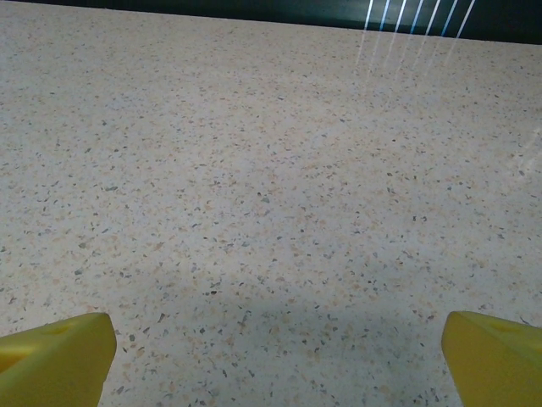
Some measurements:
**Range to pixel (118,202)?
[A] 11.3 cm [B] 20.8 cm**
B

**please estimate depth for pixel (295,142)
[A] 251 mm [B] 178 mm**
A

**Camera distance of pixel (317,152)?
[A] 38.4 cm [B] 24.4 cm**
B

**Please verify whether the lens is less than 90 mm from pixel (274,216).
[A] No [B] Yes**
A

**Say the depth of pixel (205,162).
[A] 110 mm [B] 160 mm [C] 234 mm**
C

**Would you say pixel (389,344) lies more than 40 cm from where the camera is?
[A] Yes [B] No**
B

